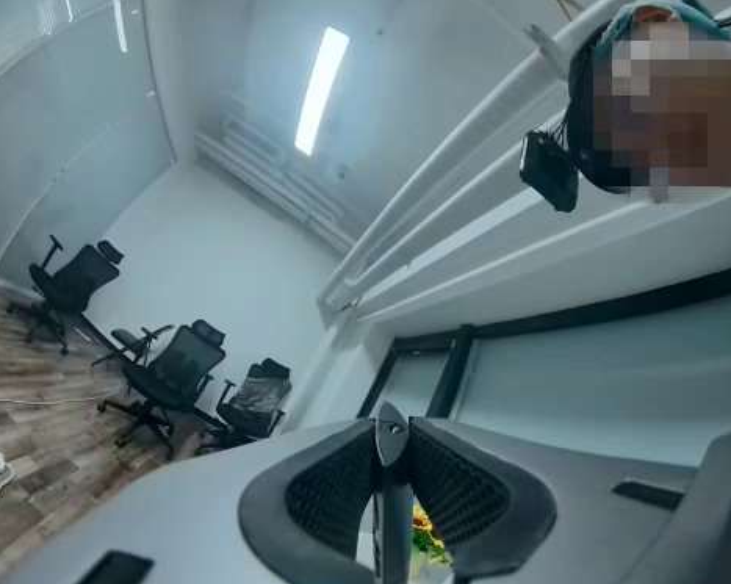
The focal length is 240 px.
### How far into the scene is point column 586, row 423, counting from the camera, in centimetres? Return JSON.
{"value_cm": 54.3}

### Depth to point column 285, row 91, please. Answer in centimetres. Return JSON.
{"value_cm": 211.9}

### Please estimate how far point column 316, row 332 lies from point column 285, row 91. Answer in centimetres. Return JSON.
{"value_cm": 285.1}

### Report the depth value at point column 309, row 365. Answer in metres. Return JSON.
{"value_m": 2.484}

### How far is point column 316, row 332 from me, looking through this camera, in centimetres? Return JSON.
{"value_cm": 298.0}

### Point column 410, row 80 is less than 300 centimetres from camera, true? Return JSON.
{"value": true}

